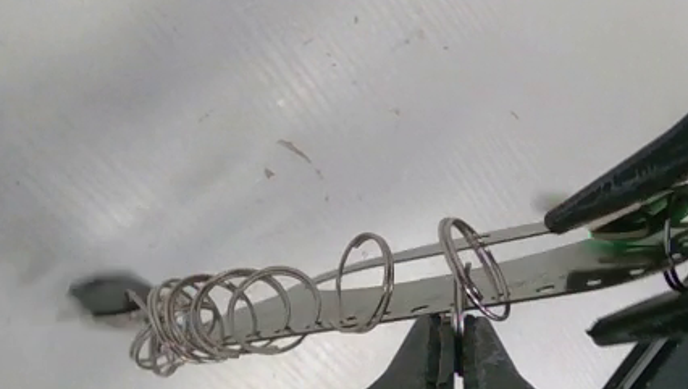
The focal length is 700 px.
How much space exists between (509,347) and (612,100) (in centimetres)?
16.3

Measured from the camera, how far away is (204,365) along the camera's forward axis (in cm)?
31.7

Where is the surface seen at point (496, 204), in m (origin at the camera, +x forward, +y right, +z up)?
(0.378, 0.084, -0.005)

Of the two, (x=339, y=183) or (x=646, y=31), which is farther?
(x=646, y=31)

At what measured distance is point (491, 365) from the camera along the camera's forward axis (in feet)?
0.35

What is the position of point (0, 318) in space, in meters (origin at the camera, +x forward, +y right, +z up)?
(0.291, -0.129, -0.048)

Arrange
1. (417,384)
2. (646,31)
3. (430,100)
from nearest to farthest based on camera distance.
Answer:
(417,384), (430,100), (646,31)

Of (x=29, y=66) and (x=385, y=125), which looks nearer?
(x=29, y=66)

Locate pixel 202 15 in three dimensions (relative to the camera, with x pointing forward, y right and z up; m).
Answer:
(0.321, -0.058, 0.076)

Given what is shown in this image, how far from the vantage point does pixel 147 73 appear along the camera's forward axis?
0.31 metres

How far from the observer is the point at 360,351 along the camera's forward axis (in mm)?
346

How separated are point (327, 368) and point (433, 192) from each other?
104 mm

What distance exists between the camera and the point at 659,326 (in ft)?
0.43

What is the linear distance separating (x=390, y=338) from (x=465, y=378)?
25.4 centimetres

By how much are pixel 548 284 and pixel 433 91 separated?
0.23 meters

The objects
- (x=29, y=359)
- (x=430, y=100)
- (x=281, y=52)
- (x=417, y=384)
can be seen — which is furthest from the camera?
(x=430, y=100)

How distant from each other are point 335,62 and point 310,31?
0.02 meters

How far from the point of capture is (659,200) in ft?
0.46

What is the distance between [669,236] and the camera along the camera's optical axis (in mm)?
137

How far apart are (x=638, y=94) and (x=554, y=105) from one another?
2.72 inches

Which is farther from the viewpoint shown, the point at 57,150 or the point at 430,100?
the point at 430,100

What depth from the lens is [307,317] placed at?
0.638 feet

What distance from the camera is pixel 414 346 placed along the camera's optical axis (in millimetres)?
119
